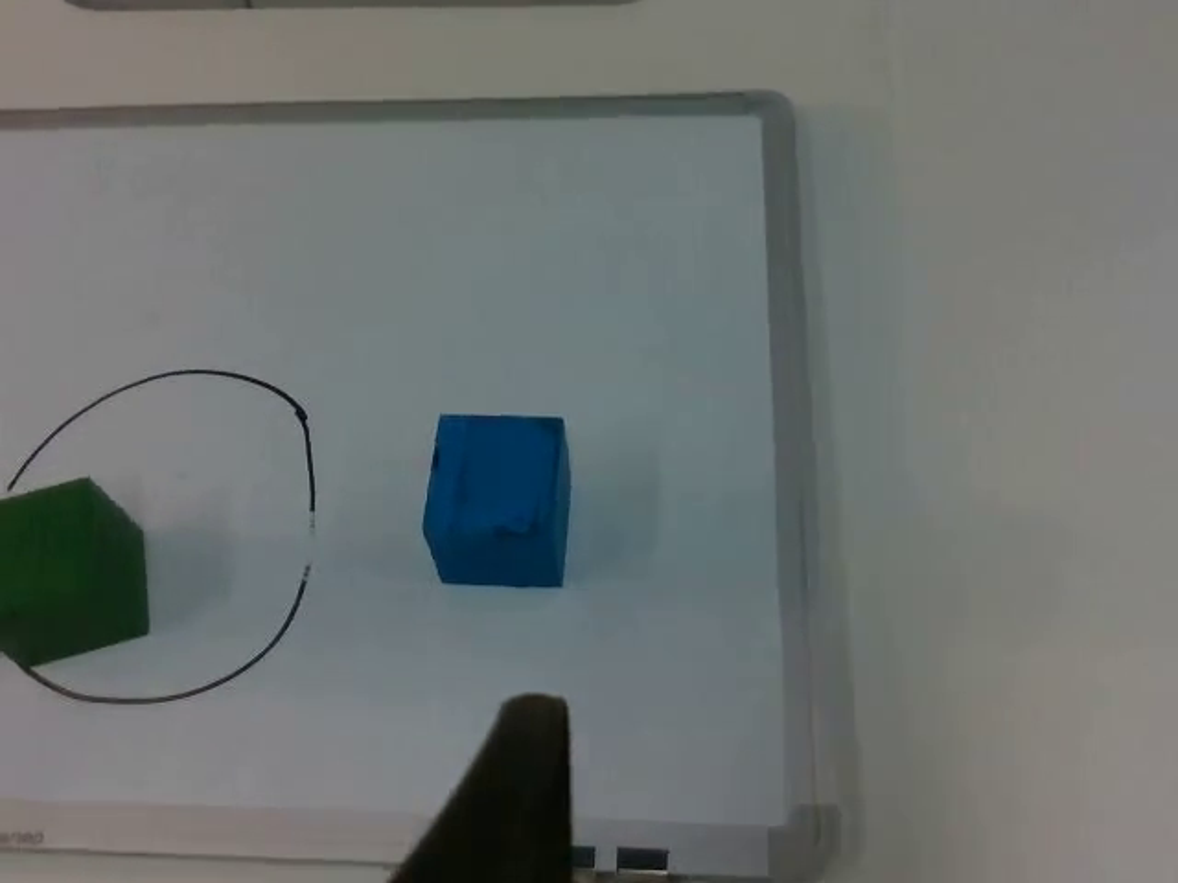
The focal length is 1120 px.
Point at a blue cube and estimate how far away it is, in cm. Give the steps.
Location: (496, 497)
Edges: (495, 585), (498, 416)
Size in pixels = √((498 − 495)² + (585 − 416)²) = 169 px
Physical size ≈ 6.8 cm
Distance = focal length × physical size ÷ size in pixels = 1120 × 6.8 ÷ 169 = 45.1 cm
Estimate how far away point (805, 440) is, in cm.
47.6
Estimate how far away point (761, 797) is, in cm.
40.1
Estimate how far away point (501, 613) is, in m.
0.446
